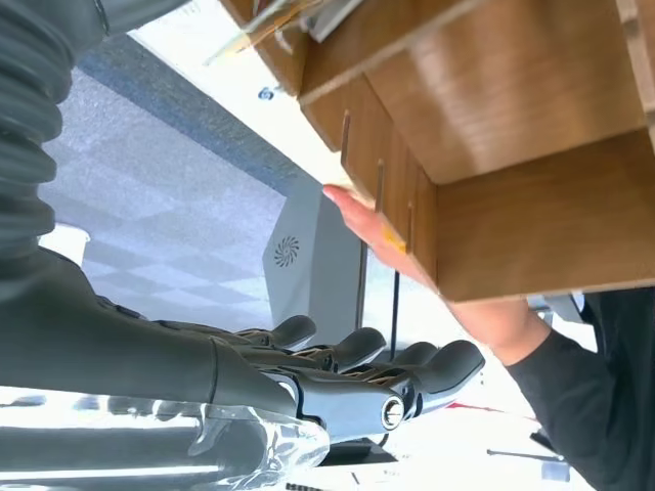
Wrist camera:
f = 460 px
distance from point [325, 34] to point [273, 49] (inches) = 0.8
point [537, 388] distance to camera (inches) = 24.8
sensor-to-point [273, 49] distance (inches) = 5.9
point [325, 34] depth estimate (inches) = 6.1
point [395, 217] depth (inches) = 7.6
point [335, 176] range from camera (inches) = 14.7
